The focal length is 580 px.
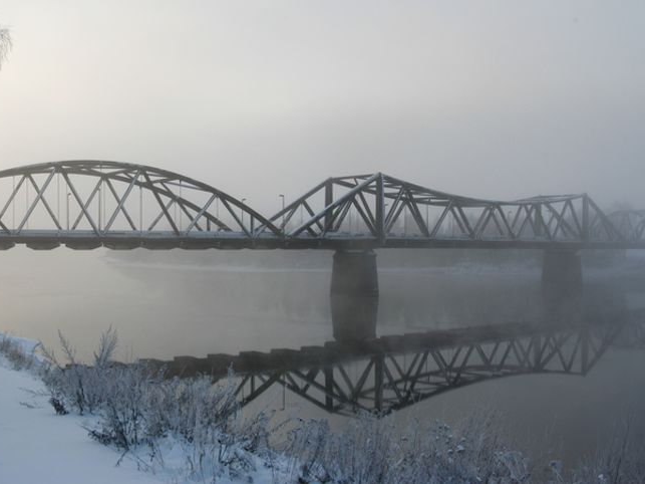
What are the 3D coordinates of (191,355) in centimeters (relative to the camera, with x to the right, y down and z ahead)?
(-546, 472, 2388)

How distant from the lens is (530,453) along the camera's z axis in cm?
1004

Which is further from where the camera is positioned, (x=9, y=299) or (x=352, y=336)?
(x=9, y=299)

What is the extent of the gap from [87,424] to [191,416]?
1.66m

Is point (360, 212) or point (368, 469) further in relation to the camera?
point (360, 212)

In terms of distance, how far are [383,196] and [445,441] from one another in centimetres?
5312

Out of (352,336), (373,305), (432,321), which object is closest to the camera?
(352,336)

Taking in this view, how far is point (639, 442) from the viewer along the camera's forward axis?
12.7m

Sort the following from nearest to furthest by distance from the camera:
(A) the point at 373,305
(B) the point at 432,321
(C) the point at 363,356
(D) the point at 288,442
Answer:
(D) the point at 288,442 → (C) the point at 363,356 → (B) the point at 432,321 → (A) the point at 373,305

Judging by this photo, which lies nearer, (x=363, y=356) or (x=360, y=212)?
(x=363, y=356)

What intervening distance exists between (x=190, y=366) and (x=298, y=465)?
15468 millimetres

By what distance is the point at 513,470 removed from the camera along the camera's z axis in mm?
6491

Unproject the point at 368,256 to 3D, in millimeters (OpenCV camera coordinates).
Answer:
(4136, 1302, 52748)

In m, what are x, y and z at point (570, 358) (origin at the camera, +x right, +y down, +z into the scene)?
(10.25, 4.84, 24.59)

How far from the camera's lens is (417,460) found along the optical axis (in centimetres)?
654

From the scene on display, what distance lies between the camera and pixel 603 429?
45.4ft

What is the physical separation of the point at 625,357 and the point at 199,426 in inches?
931

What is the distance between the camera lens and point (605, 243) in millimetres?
80796

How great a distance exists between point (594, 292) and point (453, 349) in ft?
152

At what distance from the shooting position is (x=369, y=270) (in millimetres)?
51810

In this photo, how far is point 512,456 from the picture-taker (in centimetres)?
679

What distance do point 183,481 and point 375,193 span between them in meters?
56.9

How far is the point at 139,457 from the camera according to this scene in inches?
255
